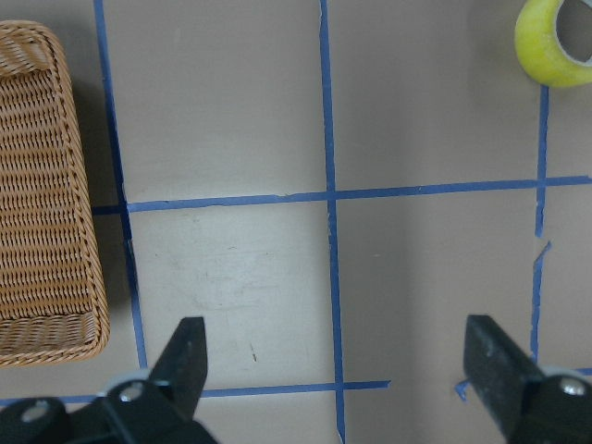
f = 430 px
Need depth of pixel (559, 370) from the camera. No need to be exact.
Around 524 mm.
Need depth of pixel (541, 203) from the camera. No need to be exact.
Around 489 mm.
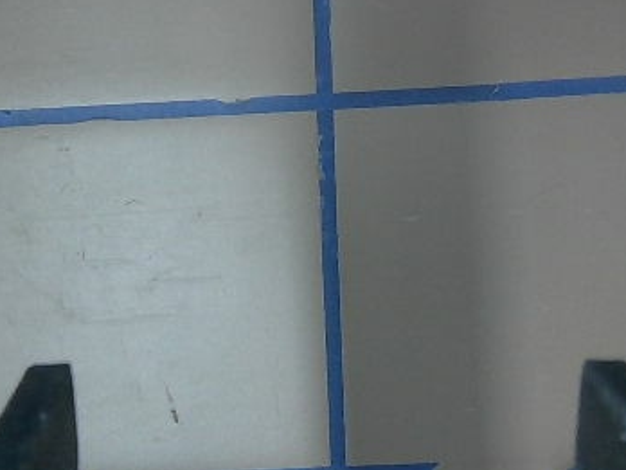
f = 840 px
Need depth of pixel (236, 207) from the camera. No need to be exact.
Around 499 mm.
Need depth of pixel (4, 85) from the camera. No need to be exact.
Around 475 mm.
